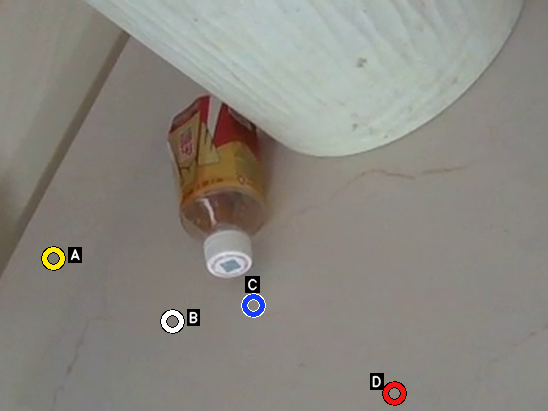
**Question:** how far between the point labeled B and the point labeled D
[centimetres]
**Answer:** 19.4 centimetres

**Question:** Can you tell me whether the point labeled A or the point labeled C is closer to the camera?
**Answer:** the point labeled C

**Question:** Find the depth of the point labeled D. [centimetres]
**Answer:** 31.3 centimetres

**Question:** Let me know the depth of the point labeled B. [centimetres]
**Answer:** 45.0 centimetres

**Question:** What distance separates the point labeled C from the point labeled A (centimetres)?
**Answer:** 28.0 centimetres

